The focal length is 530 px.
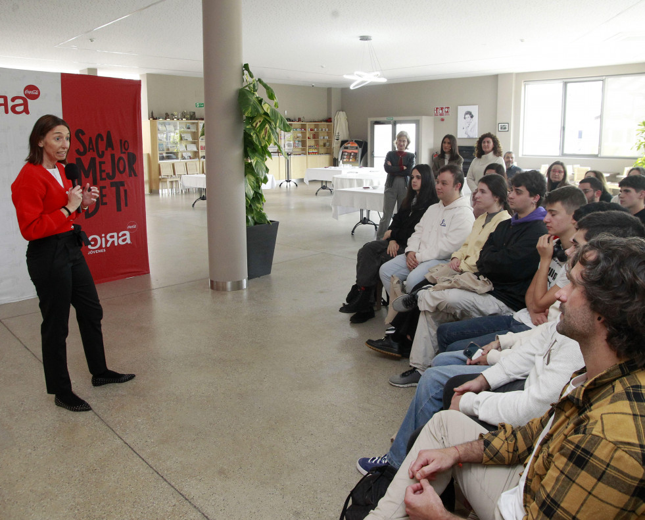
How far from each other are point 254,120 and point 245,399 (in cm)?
283

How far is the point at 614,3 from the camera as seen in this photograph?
6.71 meters

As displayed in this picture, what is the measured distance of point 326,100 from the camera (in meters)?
17.8

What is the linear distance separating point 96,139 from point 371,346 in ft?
10.8

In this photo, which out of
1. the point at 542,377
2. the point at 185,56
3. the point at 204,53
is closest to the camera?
the point at 542,377

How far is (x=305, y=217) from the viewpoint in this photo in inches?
379

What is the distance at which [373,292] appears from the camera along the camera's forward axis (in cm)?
430

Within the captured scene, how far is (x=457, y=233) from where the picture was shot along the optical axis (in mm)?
3676

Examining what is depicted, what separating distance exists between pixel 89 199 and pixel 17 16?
6.21 metres

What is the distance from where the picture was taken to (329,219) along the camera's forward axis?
371 inches

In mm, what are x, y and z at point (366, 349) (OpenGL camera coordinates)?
(302, -611, -3664)

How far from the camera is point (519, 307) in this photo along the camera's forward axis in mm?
2910

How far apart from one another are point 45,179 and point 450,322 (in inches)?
88.2

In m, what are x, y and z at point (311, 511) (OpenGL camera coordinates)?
(-0.04, -0.97, -2.06)

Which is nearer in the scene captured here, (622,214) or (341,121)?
(622,214)

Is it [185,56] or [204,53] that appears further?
[185,56]

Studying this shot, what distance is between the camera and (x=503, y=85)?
13625mm

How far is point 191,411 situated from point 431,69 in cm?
1205

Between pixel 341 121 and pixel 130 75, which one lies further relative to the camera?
pixel 341 121

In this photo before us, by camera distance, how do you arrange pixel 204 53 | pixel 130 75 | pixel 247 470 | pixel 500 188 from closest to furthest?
pixel 247 470 → pixel 500 188 → pixel 204 53 → pixel 130 75

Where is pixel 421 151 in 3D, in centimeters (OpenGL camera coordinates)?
(281, 306, -1511)

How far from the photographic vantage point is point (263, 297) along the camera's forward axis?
15.8 feet

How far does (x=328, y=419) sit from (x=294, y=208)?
8264 millimetres
